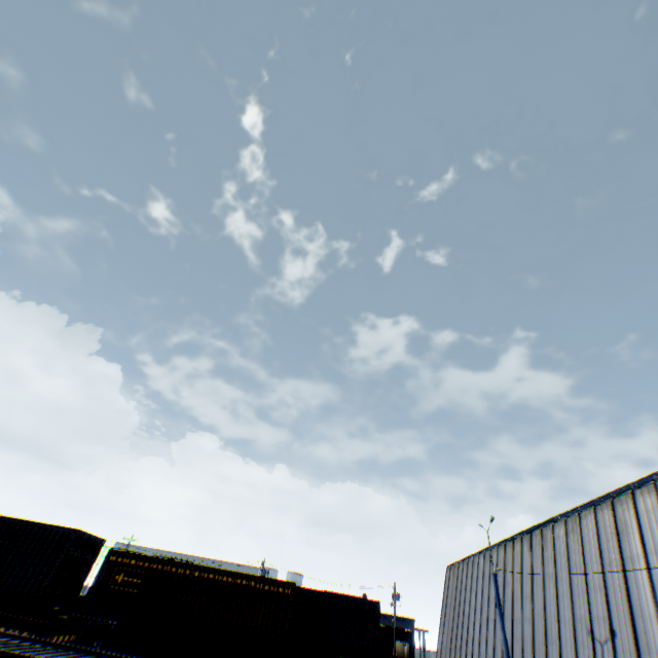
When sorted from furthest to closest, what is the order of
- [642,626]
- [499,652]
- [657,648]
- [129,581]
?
[499,652]
[129,581]
[642,626]
[657,648]

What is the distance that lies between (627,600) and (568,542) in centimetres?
526

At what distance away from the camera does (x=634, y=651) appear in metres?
13.7

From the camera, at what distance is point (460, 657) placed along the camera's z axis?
2889cm

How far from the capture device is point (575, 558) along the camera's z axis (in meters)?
18.8

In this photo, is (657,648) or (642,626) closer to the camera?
(657,648)

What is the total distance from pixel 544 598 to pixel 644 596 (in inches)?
321

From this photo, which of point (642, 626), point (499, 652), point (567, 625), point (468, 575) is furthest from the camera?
point (468, 575)

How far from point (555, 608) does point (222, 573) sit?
19.8m

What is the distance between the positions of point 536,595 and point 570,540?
4939mm

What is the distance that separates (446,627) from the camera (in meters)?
33.8

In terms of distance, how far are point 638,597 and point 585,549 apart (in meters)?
4.04

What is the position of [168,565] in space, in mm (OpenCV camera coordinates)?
(-10133, 14924, 20719)

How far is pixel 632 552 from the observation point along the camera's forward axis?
15.3 meters

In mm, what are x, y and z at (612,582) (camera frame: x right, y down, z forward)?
(13708, 12265, 15922)

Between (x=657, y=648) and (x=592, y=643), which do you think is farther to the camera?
(x=592, y=643)

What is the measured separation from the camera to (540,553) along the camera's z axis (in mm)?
22203

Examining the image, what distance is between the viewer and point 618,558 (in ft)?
52.0

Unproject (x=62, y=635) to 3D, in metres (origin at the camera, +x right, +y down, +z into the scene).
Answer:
(-10.40, 11.96, 12.82)

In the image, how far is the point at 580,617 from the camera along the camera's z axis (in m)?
17.2

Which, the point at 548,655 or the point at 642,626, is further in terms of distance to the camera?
the point at 548,655

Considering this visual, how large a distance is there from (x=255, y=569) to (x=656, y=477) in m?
61.2

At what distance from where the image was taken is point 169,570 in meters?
20.6
